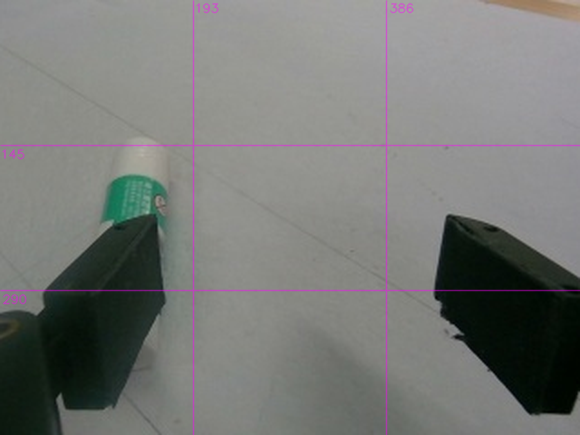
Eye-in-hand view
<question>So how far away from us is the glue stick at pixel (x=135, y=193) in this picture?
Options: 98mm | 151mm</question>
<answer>151mm</answer>
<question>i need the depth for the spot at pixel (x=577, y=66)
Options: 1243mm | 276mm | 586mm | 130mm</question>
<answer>276mm</answer>
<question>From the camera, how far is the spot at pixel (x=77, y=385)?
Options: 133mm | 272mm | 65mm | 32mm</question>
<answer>65mm</answer>
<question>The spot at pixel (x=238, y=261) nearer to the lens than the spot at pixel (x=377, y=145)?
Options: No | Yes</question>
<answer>Yes</answer>
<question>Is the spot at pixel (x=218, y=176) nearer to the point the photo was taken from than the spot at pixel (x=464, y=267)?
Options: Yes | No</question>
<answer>No</answer>
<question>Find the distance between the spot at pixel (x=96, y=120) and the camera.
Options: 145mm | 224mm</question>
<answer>224mm</answer>
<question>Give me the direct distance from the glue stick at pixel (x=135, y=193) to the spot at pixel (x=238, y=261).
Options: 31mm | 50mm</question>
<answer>50mm</answer>
